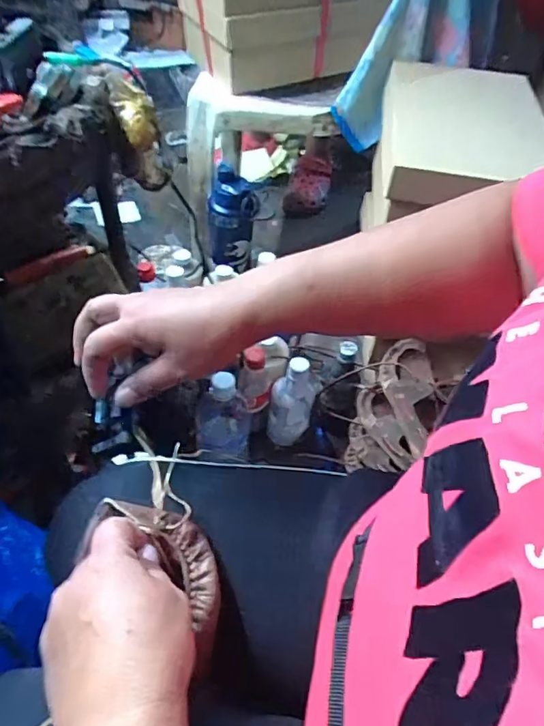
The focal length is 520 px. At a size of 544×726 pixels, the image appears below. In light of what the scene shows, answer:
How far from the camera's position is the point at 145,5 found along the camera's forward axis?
1553 mm

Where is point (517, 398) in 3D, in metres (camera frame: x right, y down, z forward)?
(0.088, 0.013, 0.187)

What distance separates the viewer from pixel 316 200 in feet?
4.45

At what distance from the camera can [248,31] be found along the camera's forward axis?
855mm

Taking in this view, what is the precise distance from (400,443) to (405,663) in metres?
0.55

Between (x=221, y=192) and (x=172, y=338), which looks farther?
(x=221, y=192)

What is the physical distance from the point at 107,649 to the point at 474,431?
0.19 metres

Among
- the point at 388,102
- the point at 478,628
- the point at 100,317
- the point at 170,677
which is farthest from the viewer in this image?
the point at 388,102

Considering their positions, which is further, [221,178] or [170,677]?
[221,178]

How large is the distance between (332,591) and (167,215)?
3.554ft

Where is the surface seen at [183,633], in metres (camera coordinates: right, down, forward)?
(-0.044, 0.133, 0.255)

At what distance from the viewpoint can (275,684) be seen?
0.34m

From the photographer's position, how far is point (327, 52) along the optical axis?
1012mm

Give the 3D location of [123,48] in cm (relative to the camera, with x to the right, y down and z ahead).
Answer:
(-45.3, -95.9, 158.6)

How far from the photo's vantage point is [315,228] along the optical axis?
138.8 cm

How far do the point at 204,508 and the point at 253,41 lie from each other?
0.82 m

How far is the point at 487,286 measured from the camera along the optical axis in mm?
352

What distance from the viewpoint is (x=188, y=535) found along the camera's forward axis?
1.124ft

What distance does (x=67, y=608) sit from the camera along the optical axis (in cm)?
26.5

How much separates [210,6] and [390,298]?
736 millimetres

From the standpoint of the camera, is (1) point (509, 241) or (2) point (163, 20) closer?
(1) point (509, 241)

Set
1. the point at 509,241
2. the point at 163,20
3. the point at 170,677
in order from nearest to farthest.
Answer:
1. the point at 170,677
2. the point at 509,241
3. the point at 163,20

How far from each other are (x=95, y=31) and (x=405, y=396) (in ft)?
4.82
